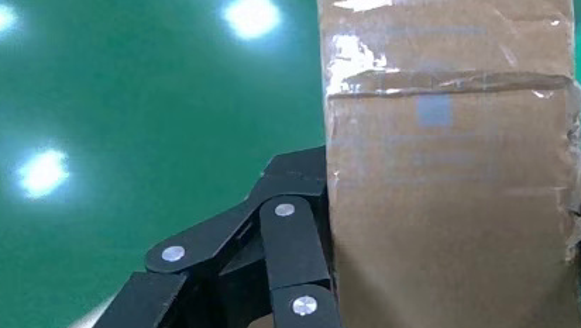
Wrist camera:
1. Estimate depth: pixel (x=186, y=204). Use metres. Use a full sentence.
Pixel (x=186, y=204) appears at a camera distance of 0.682m.
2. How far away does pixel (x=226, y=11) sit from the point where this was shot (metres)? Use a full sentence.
The estimated depth of pixel (x=226, y=11) from the camera is 0.732m.
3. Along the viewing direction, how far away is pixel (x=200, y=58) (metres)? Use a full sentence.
Pixel (x=200, y=58) is at a depth of 0.727m.
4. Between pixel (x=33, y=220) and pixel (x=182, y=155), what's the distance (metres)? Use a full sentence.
The Euclidean distance from pixel (x=33, y=220) to pixel (x=182, y=155) measures 0.191m.
